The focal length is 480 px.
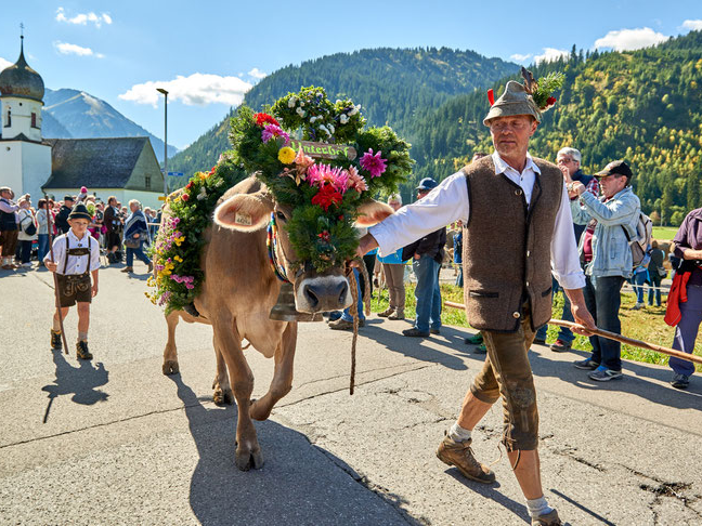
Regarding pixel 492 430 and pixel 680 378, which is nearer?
pixel 492 430

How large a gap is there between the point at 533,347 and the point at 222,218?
524 centimetres

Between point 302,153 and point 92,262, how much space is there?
4.61 metres

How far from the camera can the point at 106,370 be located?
17.5ft

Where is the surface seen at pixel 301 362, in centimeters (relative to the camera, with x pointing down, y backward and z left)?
(117, -569, 59)

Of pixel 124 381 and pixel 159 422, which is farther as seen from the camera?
pixel 124 381

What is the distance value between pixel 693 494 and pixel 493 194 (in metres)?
2.32

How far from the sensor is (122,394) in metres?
4.58

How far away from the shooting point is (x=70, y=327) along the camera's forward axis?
750 cm

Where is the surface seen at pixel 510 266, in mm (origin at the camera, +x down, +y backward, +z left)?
(21, -2660, -871)

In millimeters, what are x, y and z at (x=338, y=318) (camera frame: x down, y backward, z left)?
(920, -7954, 209)

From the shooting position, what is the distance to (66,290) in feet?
19.4

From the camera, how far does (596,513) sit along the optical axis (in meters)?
2.86

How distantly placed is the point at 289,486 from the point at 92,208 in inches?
413

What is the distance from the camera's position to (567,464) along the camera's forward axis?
3414 millimetres

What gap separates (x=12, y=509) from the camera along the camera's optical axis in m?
2.71

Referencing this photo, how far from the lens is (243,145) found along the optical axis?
2.95 metres

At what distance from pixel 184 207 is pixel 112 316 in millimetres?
5069

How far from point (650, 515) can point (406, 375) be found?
2.74 meters

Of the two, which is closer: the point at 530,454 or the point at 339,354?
the point at 530,454

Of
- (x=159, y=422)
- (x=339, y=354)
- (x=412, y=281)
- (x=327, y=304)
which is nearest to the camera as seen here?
(x=327, y=304)

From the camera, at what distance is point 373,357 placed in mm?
6033

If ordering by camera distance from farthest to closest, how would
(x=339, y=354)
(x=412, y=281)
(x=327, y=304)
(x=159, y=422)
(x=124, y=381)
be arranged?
(x=412, y=281) > (x=339, y=354) > (x=124, y=381) > (x=159, y=422) > (x=327, y=304)
